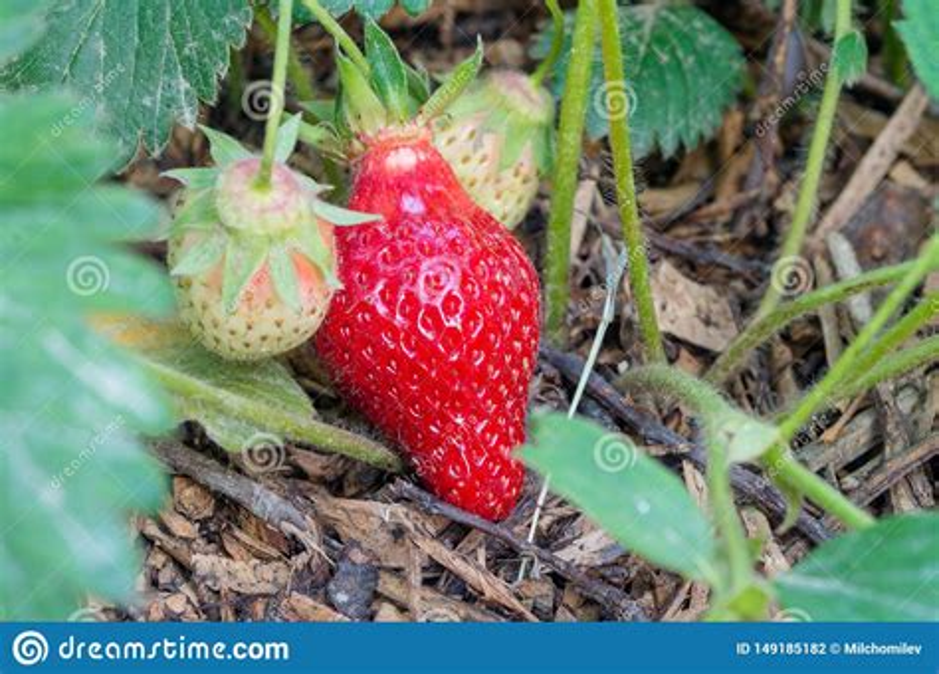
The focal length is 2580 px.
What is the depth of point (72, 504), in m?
0.236
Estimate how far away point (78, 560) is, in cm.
23.4
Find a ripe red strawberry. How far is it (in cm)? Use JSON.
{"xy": [430, 314], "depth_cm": 28.3}
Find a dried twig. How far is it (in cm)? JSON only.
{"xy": [684, 445], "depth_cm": 30.3}
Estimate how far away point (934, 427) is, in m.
0.311
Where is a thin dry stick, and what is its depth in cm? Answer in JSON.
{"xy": [581, 383], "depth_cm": 30.6}
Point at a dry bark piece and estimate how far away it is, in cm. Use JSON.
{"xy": [240, 575], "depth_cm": 28.8}
